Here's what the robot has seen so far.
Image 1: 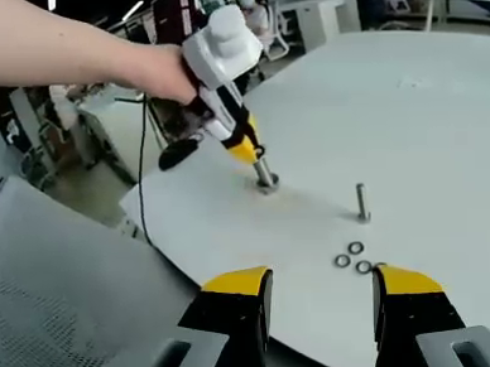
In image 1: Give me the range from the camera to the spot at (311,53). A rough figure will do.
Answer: around 93 cm
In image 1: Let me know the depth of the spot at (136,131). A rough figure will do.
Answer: around 222 cm
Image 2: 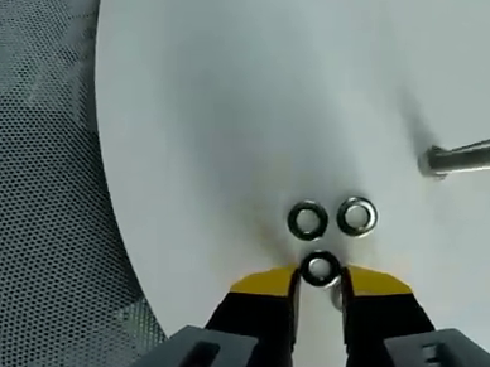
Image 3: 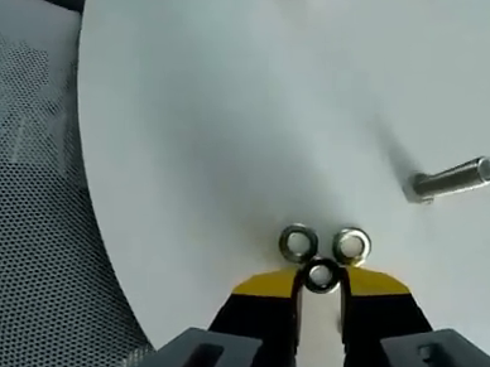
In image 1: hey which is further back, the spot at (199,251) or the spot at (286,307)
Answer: the spot at (199,251)
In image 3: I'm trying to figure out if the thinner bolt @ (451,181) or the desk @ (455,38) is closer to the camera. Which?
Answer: the thinner bolt
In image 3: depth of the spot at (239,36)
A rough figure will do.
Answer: around 15 cm
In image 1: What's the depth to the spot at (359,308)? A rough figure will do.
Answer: around 23 cm
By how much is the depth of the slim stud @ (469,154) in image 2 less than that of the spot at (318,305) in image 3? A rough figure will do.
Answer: 5 cm
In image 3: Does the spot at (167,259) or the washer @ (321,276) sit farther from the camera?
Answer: the spot at (167,259)
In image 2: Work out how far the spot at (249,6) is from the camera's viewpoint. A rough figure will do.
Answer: around 13 cm
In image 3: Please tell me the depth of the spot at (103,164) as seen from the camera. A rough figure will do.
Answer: around 16 cm
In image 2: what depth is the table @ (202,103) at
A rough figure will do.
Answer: around 14 cm
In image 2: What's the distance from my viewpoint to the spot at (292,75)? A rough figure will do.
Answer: around 12 cm
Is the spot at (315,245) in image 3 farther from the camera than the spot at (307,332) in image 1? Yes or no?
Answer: no
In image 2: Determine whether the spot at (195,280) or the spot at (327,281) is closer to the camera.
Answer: the spot at (327,281)
